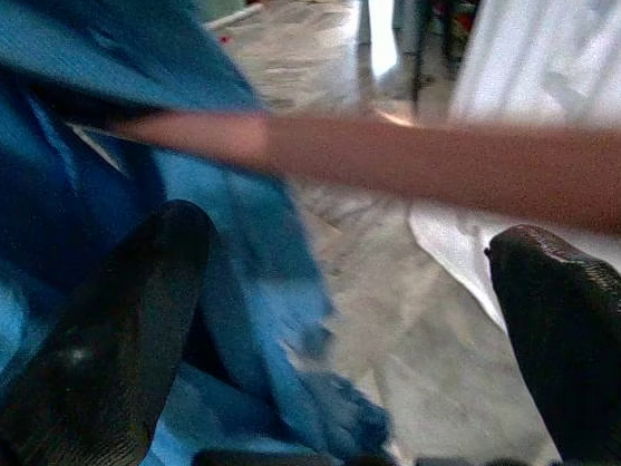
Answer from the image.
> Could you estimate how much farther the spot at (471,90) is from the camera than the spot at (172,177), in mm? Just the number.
610
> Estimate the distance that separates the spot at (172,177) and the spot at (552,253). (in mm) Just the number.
90
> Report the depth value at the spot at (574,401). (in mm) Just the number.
71
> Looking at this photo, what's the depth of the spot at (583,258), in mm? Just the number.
74
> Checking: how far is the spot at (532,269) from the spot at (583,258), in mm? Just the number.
10
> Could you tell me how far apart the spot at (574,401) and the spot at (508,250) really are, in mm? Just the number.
32
